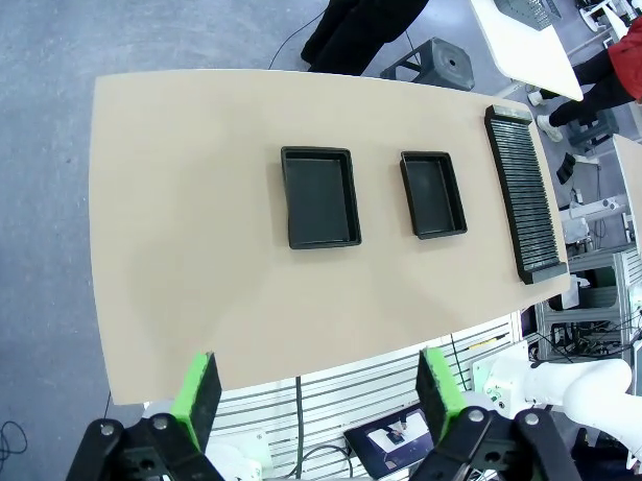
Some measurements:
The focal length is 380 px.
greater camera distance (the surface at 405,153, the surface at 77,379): the surface at 77,379
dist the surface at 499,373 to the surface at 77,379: 58.1 inches
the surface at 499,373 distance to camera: 36.4 inches
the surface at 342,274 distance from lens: 27.6 inches
